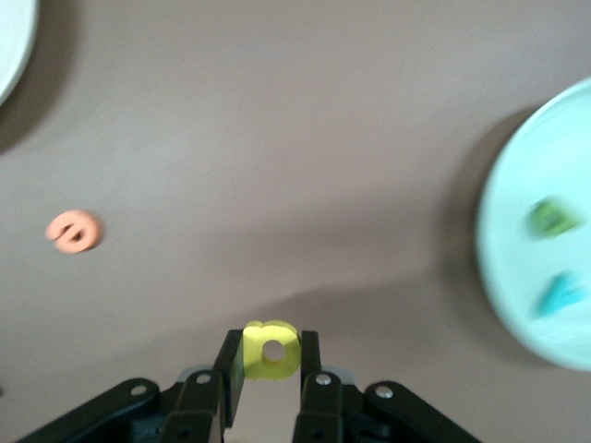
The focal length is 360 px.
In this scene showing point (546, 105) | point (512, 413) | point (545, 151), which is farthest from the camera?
point (512, 413)

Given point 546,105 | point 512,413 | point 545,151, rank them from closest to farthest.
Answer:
point 546,105 < point 545,151 < point 512,413

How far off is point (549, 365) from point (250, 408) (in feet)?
0.738

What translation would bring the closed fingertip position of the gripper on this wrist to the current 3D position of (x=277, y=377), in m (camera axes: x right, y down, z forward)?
(0.002, 0.005, -0.015)

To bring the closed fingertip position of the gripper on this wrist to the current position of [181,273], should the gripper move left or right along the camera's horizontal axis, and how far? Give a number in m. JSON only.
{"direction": "left", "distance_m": 0.066}

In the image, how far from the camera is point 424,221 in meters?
0.249

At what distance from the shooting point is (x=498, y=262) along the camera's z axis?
0.786 feet

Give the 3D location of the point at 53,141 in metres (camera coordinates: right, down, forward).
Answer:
(-0.154, -0.051, 0.223)

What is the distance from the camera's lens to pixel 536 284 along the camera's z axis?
0.253 metres

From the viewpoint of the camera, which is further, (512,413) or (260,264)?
(512,413)

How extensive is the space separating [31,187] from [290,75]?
0.590ft

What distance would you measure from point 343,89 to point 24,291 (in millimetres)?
246

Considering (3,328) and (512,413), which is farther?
(512,413)

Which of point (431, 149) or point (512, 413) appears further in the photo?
point (512, 413)

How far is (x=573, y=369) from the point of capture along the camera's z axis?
0.884ft

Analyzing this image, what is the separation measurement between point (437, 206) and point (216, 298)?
0.165 metres

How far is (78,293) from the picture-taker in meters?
0.231

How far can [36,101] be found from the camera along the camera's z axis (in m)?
0.220

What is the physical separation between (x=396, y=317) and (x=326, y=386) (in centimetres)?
15.3

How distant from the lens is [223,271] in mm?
240

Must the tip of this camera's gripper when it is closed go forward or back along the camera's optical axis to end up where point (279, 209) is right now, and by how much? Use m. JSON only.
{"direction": "forward", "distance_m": 0.076}

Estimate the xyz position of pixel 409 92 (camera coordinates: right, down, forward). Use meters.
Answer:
(0.076, -0.089, 0.242)

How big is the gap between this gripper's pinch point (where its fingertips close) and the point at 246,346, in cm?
2.1

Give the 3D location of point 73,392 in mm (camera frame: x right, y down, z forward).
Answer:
(-150, 113, 236)

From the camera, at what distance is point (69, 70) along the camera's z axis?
0.725 ft

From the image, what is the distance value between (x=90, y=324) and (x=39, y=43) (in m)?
0.179

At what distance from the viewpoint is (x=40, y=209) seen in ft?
0.739
